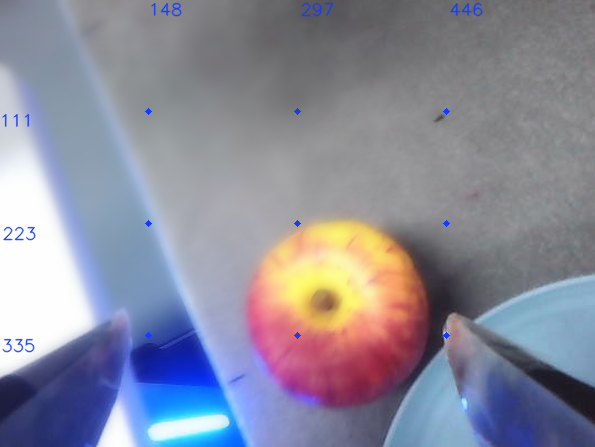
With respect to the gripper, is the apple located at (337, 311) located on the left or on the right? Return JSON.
{"answer": "right"}
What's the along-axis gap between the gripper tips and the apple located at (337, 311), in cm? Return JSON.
{"answer_cm": 4.0}
